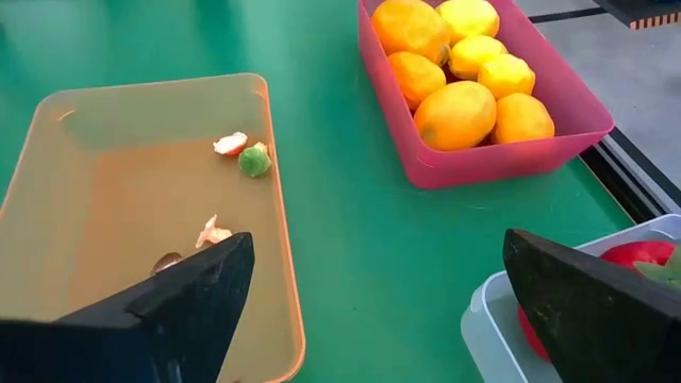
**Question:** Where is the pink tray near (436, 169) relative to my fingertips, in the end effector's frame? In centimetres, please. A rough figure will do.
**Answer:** Right: 7 cm / down: 3 cm / forward: 19 cm

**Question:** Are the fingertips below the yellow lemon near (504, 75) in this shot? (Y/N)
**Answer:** Y

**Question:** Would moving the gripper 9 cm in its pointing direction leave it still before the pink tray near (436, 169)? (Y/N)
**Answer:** Y

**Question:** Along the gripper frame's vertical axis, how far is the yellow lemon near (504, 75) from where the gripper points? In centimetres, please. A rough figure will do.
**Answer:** Up: 4 cm

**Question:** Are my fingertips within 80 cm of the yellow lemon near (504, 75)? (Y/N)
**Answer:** Y

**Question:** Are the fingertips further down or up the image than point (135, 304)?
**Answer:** Up

